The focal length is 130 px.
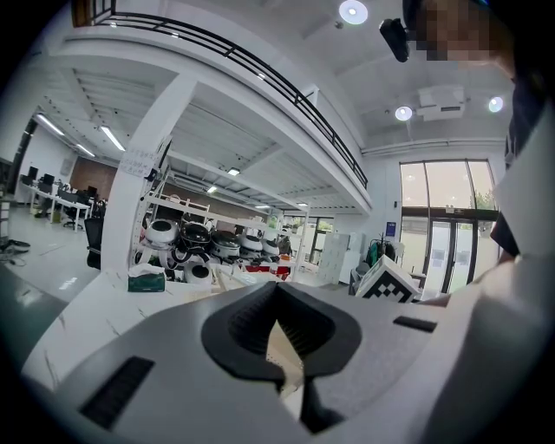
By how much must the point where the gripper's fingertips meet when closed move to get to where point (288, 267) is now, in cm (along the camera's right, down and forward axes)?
(21.7, 86.2, 233.1)

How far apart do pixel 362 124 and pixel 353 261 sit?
189.67 inches

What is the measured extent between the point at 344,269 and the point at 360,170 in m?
3.221

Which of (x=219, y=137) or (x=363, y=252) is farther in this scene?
(x=363, y=252)

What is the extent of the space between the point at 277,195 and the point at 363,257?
12.258ft

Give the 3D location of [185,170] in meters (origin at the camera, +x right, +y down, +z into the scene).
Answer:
(-1.030, -0.564, 1.246)

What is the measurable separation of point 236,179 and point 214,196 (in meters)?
4.088

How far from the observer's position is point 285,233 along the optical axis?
1.731 metres

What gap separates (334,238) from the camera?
439.9 centimetres

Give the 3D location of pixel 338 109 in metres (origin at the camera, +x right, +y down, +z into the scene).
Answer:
(1.785, -3.200, 2.892)

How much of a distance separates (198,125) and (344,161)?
8.909 feet

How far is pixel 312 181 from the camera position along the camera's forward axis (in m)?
3.227

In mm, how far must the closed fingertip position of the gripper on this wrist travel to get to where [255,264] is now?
1392

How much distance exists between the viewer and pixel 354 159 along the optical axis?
3.241 metres

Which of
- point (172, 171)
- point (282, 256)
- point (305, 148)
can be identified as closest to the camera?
point (172, 171)

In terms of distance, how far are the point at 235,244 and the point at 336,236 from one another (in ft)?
13.124

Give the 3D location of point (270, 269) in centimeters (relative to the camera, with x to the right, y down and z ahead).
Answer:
(-12.1, 90.1, 231.7)

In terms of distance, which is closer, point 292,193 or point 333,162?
point 333,162

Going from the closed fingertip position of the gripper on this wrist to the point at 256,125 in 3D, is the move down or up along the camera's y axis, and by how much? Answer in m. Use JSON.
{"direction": "up", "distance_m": 1.227}

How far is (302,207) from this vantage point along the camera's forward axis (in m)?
1.918

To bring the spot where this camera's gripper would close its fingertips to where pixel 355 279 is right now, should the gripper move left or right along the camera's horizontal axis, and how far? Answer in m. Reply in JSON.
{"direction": "right", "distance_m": 1.112}

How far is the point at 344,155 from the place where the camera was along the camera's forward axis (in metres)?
3.064

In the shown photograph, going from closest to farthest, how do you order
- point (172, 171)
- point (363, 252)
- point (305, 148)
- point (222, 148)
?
point (172, 171) → point (305, 148) → point (222, 148) → point (363, 252)

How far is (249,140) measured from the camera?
6.810ft

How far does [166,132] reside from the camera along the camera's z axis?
79.7 cm

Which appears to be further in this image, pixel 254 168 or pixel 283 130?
pixel 254 168

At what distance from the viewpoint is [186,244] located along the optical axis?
3.468 ft
